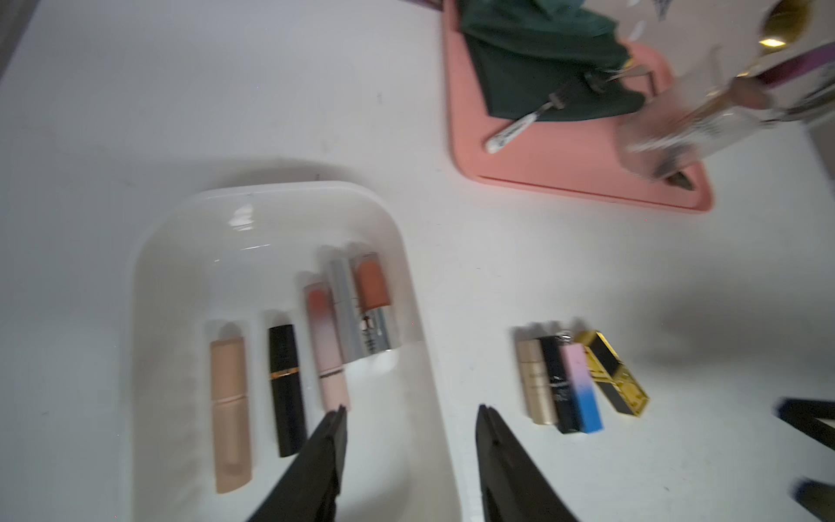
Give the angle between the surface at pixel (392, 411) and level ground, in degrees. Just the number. 1
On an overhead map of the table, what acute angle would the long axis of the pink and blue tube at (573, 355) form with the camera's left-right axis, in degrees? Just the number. 81
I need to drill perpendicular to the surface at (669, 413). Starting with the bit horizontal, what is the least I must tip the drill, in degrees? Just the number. 90
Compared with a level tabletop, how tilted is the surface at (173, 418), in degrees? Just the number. 82
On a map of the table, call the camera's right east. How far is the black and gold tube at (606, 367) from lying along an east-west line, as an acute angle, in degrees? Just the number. 53
